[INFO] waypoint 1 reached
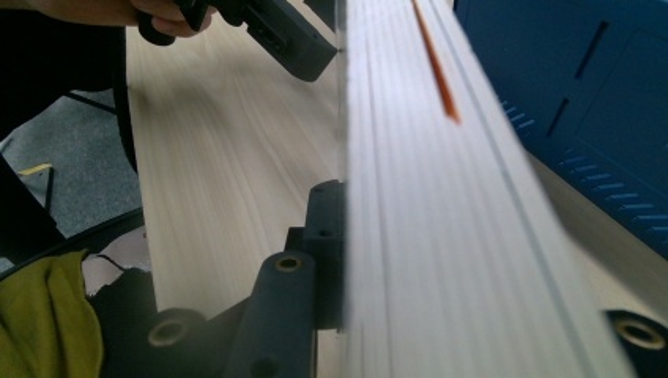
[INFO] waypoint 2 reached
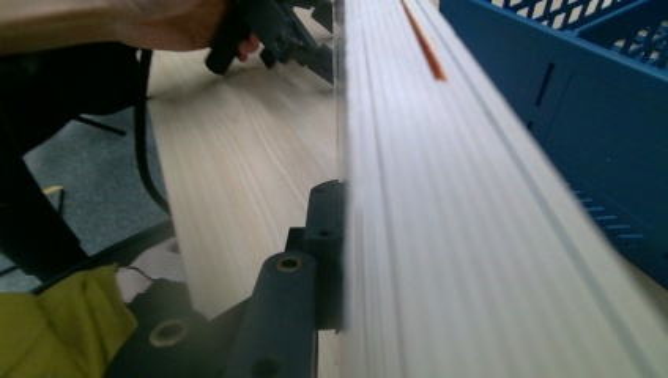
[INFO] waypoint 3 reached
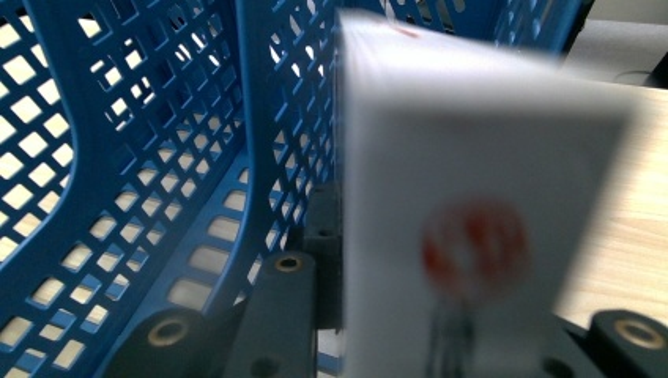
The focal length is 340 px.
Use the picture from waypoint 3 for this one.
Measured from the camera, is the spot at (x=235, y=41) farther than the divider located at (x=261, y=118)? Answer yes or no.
yes
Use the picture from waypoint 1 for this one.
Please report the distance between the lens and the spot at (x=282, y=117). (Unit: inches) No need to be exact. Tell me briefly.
The depth of the spot at (x=282, y=117) is 9 in.
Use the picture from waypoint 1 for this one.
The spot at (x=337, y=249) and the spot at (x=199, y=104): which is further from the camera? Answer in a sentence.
Between the spot at (x=199, y=104) and the spot at (x=337, y=249), the one that lies farther from the camera is the spot at (x=199, y=104).
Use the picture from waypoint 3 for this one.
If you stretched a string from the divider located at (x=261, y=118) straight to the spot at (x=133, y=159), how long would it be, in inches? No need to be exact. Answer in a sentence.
A straight line from the divider located at (x=261, y=118) to the spot at (x=133, y=159) would be 4 in long.
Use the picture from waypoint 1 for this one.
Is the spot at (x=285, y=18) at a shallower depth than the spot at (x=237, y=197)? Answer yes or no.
yes
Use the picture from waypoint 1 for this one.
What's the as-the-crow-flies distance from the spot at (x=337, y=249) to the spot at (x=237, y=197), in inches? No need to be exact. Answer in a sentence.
The estimated distance from the spot at (x=237, y=197) to the spot at (x=337, y=249) is 5 in.
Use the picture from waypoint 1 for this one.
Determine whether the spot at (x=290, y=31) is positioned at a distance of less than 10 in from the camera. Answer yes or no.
yes
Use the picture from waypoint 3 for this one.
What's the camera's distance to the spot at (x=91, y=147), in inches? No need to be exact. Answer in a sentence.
From where the picture was taken, the spot at (x=91, y=147) is about 6 in away.
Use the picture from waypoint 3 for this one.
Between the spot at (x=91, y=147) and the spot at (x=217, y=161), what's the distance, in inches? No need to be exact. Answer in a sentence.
As the crow flies, the spot at (x=91, y=147) to the spot at (x=217, y=161) is 4 in.
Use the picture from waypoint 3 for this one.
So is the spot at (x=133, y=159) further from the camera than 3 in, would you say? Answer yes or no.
yes
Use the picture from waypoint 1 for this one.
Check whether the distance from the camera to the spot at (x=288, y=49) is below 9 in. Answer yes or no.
yes
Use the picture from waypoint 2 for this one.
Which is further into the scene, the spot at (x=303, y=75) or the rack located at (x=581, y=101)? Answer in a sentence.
Of the spot at (x=303, y=75) and the rack located at (x=581, y=101), the more remote from the camera is the spot at (x=303, y=75).
